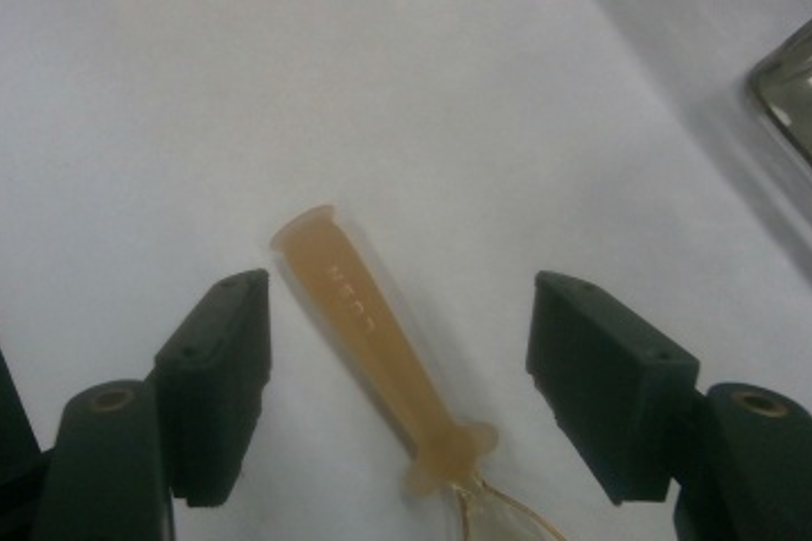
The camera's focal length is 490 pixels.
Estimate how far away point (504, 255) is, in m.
0.147
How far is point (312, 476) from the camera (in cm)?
13.6
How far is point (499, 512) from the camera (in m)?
0.132
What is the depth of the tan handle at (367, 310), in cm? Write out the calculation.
True size ≈ 8.8 cm
Opposite edges: (311, 212), (463, 478)
Apparent size = √((463 - 311)² + (478 - 212)²) = 306 px
Distance = focal length · true size / apparent size = 490 · 8.8 / 306 = 14.1 cm
